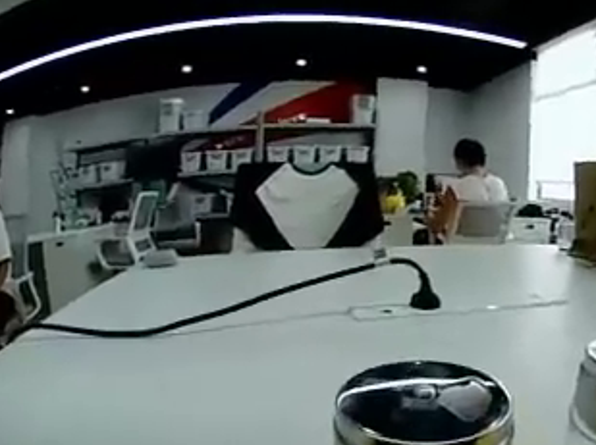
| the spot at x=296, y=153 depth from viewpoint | 497 cm |
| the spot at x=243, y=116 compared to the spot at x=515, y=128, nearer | the spot at x=515, y=128 |
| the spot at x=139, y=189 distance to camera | 361 cm |
